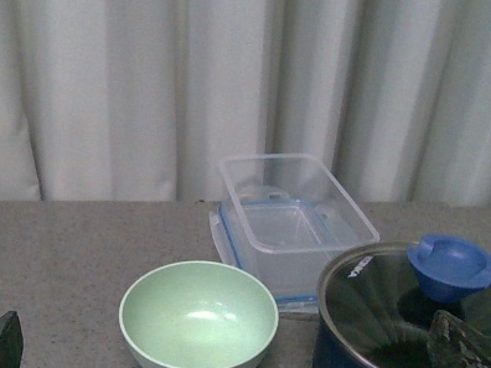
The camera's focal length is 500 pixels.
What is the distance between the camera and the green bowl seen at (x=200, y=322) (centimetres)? 47.2
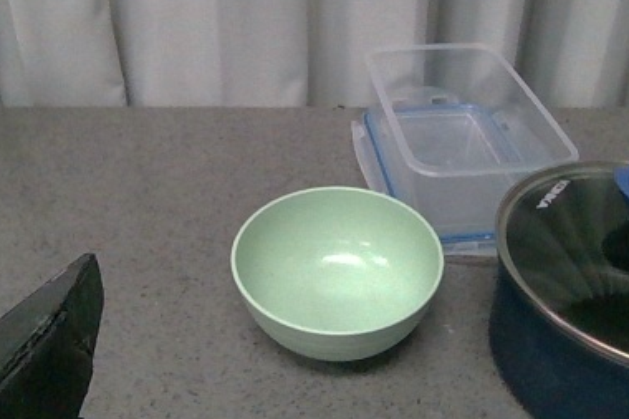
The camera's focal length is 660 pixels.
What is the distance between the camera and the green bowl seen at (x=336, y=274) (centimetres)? 47.0
